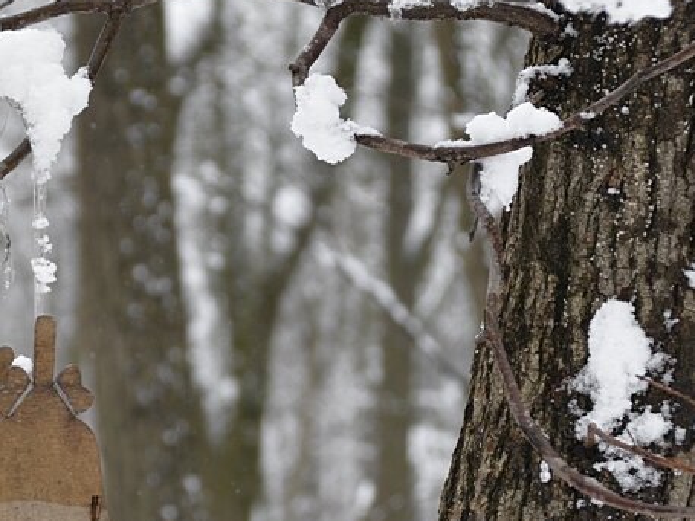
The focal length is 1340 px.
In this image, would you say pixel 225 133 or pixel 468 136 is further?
pixel 225 133

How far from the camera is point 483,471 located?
87.3 inches

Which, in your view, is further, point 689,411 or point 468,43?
point 468,43

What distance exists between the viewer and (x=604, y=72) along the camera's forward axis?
2.14m

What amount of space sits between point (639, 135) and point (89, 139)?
3.64 meters

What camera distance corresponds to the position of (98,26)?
5766 mm

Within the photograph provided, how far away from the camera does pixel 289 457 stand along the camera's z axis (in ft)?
49.7

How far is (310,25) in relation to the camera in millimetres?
9208

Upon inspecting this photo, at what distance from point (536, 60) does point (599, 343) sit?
0.47 meters

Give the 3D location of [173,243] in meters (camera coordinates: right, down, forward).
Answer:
(-0.72, -0.07, 5.57)

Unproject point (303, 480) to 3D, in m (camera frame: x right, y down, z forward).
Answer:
(-0.49, 2.42, 14.79)

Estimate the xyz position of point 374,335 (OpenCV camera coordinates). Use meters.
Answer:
(0.25, 0.71, 12.80)

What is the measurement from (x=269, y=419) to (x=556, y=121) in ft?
41.6

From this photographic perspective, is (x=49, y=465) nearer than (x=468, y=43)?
Yes

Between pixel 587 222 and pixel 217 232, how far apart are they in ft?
25.6

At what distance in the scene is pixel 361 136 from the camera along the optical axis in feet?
6.33

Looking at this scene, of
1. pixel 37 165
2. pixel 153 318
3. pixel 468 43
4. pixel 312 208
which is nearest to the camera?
pixel 37 165

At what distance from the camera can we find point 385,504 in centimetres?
1065

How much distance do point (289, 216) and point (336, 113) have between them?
7.86 metres

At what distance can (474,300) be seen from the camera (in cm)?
796

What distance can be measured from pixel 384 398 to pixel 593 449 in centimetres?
832

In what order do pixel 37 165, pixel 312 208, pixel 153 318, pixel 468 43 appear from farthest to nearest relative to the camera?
pixel 312 208 > pixel 468 43 > pixel 153 318 > pixel 37 165

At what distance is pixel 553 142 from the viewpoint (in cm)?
217
